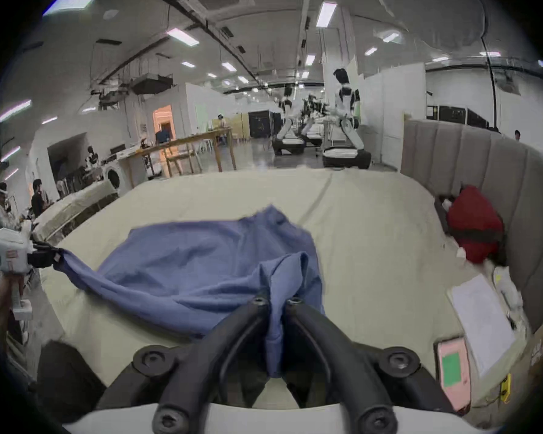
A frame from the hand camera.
So how far away from us is the surface at (312, 144) in this picture? Give it in cm. 442.5
I'm trying to figure out if the surface at (183, 267) or the surface at (187, 203) is closer to the camera. Which? surface at (183, 267)
i need the depth for the surface at (213, 203)
Give it in cm. 66.7
Work out which of the surface at (420, 159) and the surface at (245, 164) is closer to the camera. surface at (420, 159)
distance from camera to the surface at (141, 255)? Give it in cm. 38.6
How far does the surface at (187, 203) sit from the surface at (312, 144)? Give it in cm. 445.1
